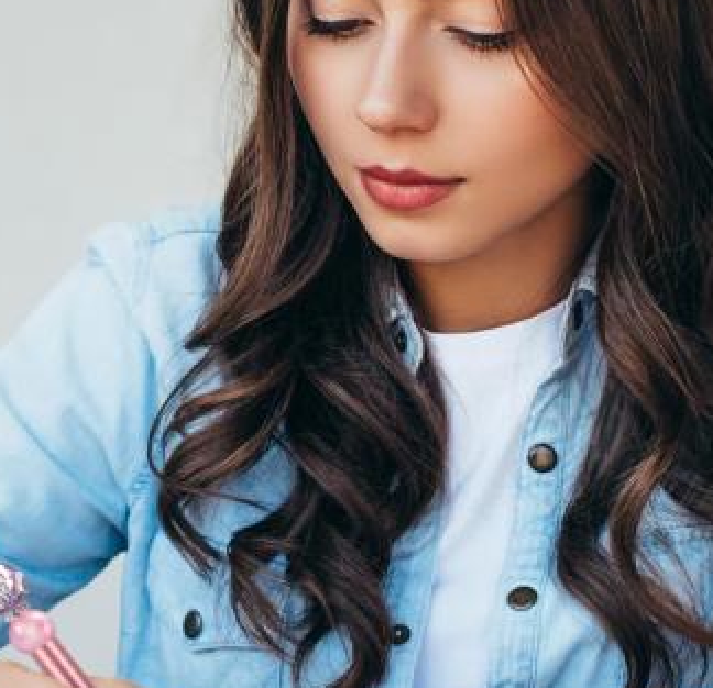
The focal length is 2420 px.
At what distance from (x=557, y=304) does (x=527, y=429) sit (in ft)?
0.35

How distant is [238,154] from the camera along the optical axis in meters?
1.66

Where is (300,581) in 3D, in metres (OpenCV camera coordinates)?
(-0.04, 0.15, 1.51)

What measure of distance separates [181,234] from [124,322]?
0.09m

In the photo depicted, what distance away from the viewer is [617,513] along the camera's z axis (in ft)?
4.96

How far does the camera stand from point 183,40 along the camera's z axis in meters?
2.88

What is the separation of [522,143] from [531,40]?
6 cm

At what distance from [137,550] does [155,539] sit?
2 centimetres

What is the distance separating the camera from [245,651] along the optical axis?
154cm

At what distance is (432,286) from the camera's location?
64.3 inches

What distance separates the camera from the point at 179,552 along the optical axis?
1.57 metres

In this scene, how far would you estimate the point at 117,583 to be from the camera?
2843 millimetres

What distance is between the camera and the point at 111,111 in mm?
2824

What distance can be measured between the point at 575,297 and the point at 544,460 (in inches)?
4.7

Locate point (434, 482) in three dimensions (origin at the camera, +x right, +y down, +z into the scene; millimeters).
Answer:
(50, 88, 1551)

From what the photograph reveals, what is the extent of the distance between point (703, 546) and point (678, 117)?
27 cm

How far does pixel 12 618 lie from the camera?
1.09 meters

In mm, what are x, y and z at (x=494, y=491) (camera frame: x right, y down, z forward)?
(88, 95, 1566)
